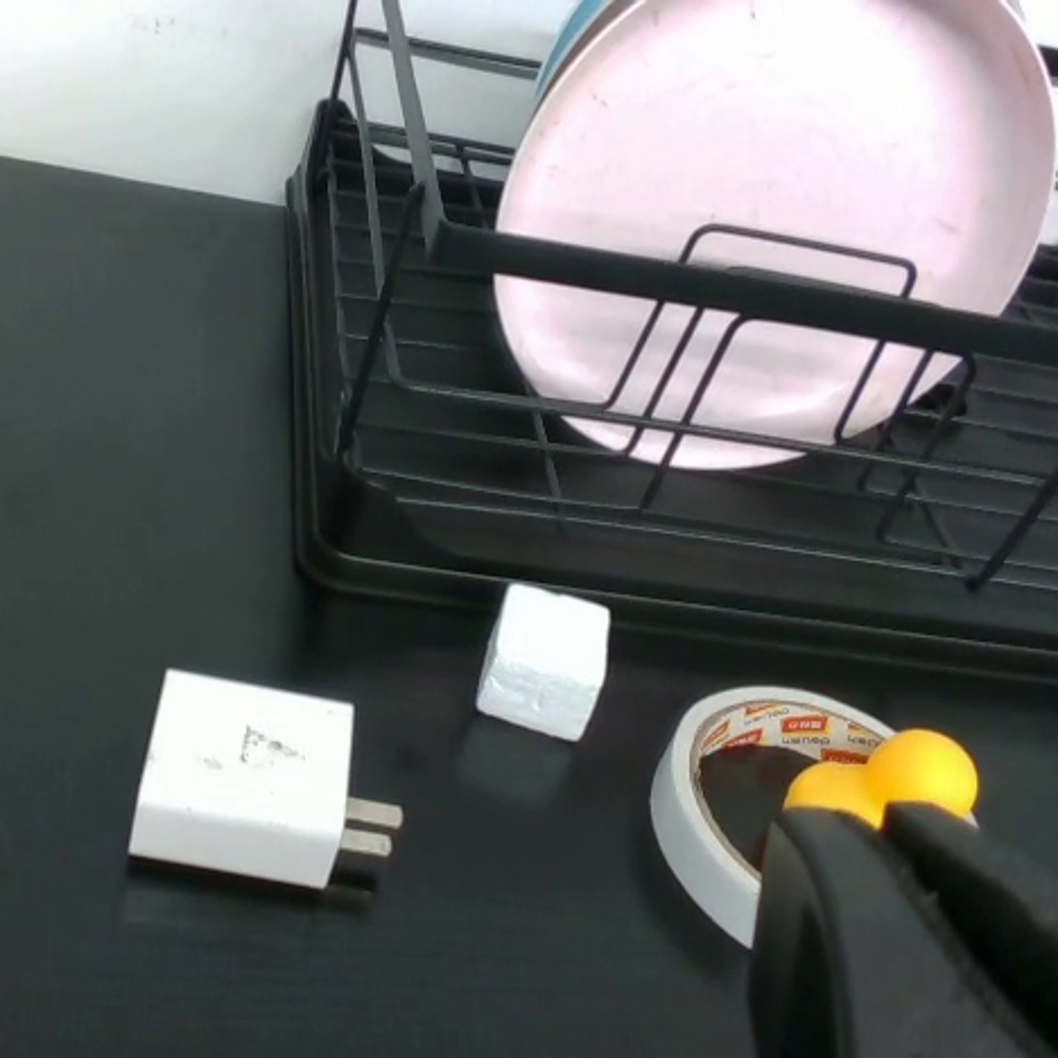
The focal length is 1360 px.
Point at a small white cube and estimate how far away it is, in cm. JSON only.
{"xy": [543, 661], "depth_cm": 41.4}
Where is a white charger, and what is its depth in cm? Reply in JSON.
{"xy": [249, 781], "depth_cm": 35.8}
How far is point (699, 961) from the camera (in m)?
0.372
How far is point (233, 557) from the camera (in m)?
0.463
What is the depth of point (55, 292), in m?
0.569
